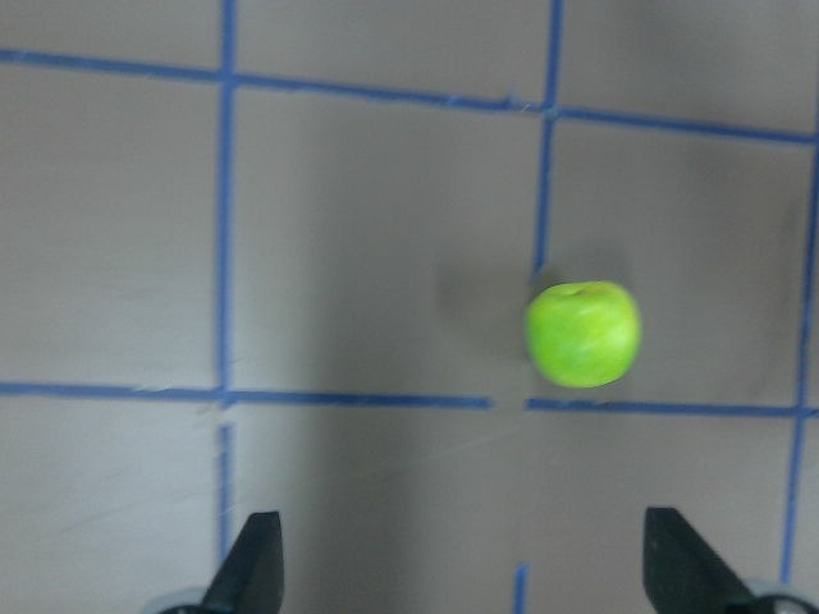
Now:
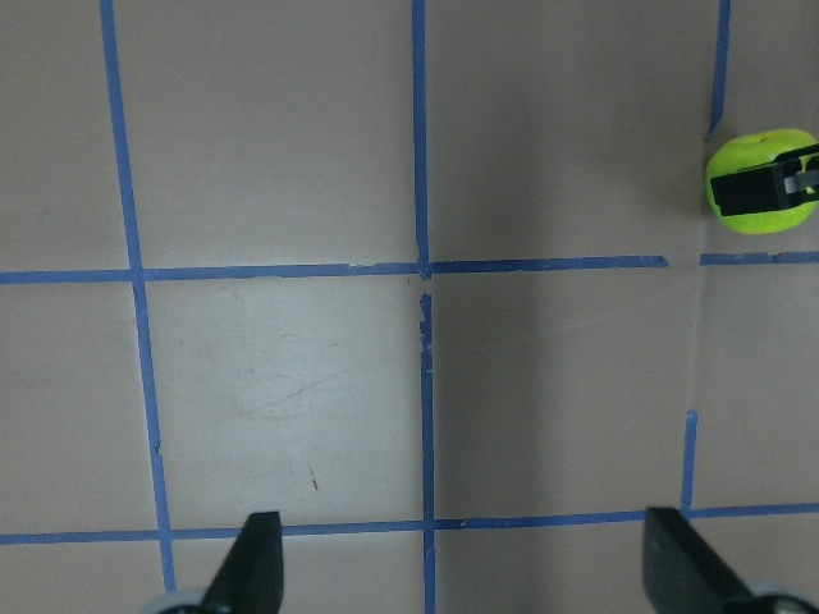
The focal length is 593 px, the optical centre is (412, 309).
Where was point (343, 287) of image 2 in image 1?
[133, 413]
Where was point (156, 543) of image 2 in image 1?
out of view
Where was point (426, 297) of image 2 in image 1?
[229, 428]
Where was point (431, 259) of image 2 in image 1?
[237, 386]
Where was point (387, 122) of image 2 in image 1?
[193, 237]
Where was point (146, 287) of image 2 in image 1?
out of view
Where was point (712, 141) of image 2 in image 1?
[538, 281]
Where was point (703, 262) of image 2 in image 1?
[526, 407]
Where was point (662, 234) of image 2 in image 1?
[487, 373]
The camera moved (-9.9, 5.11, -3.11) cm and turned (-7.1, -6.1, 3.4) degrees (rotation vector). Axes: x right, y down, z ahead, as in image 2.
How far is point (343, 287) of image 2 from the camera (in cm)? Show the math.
Match in image 1: (133, 413)
Lens distortion: small
With the camera's turn undone = (133, 413) rotated by (7.1, 6.1, -3.4) degrees = (214, 349)
Parallax in x = 214 - 343 = -129 px
Pixels from centre = 214 - 412 = -198 px
Depth = (focal length * move right - pixels from centre * move ahead) / parallax = (593 * (-9.9) - (-198) * (-3.11)) / (-129) = (-5870.7 - 615.78) / (-129) = -6486.48 / (-129) = 50.3 cm
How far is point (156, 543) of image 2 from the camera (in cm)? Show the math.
Match in image 1: out of view, so can't triangulate
Depth by eye: about 54.4 cm
